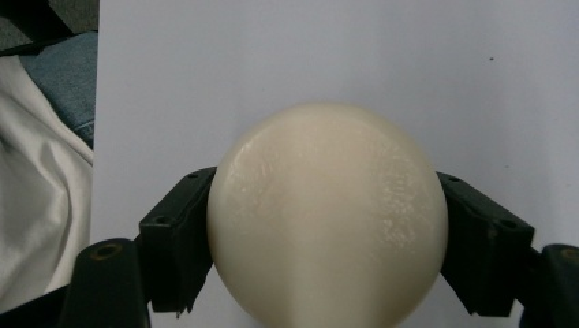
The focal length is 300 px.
**the depth at pixel (312, 52)? Round it.**
Roughly 13 cm

**Is it the case that pixel (376, 122) lies farther from the camera than pixel (297, 78)? Answer yes or no.**
No

**Can you tell how far pixel (534, 166) is from the camera? Round it.**
Roughly 12 cm

**What depth does the camera see the rounded cream soap bar @ (328, 219) at? Round it.**
Roughly 7 cm

